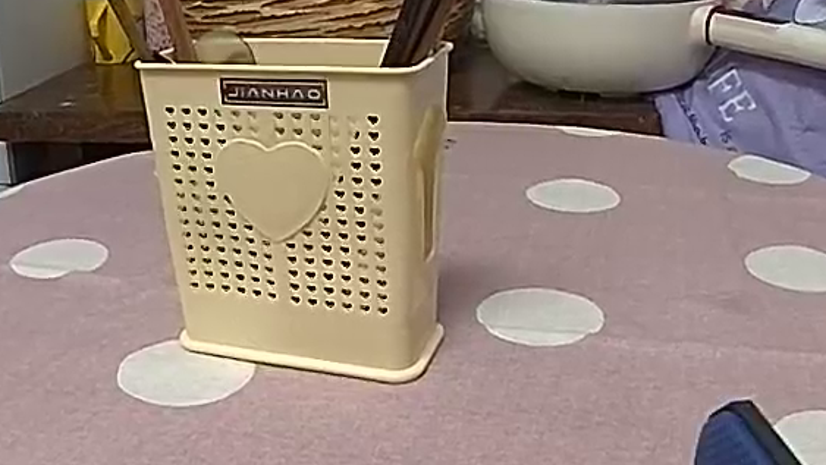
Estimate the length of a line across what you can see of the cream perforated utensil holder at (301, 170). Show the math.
Real size ≈ 17.1 cm
Opposite edges: (287, 365), (294, 38)
Apparent size = sqrt((294 - 287)^2 + (365 - 38)^2) = 327 px
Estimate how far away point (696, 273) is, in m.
0.523
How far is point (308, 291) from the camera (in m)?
0.440
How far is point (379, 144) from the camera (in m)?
0.400
